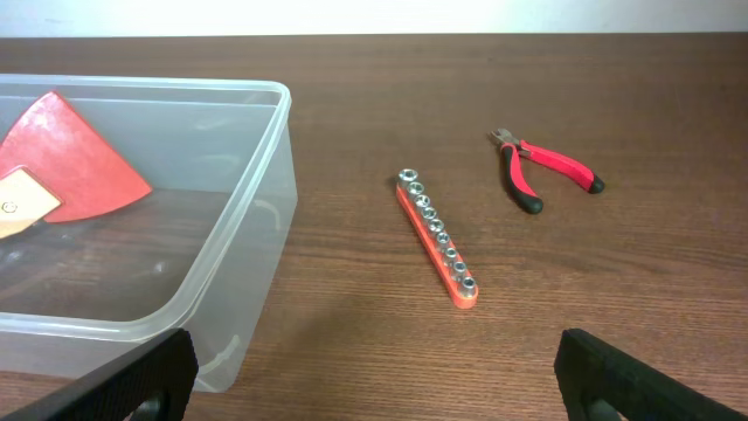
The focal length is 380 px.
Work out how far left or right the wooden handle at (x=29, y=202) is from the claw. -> Left: 0.249 metres
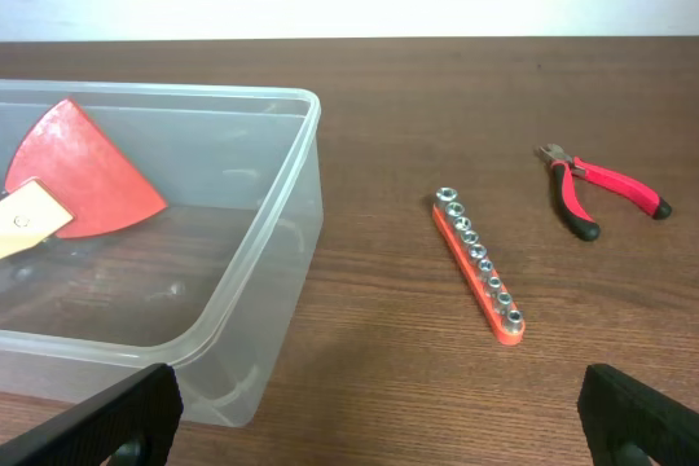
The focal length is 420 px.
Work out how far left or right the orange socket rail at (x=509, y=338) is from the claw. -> Right: 0.076 metres
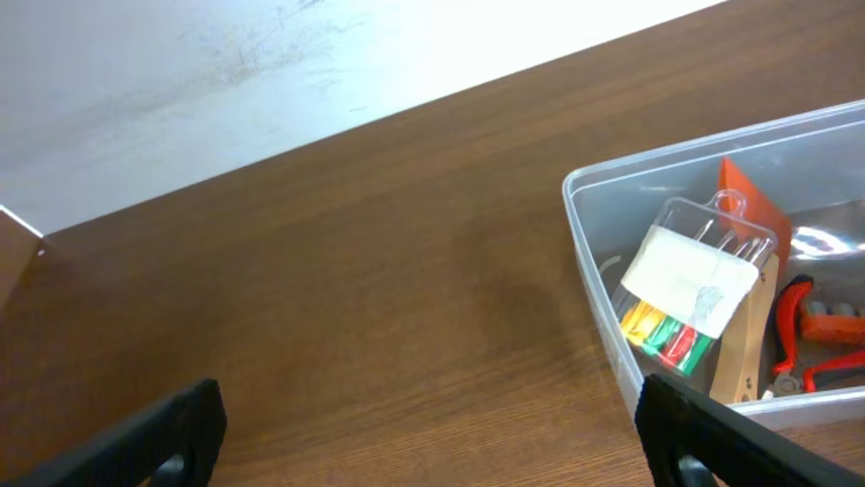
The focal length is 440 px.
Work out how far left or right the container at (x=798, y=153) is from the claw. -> Right: 0.270 metres
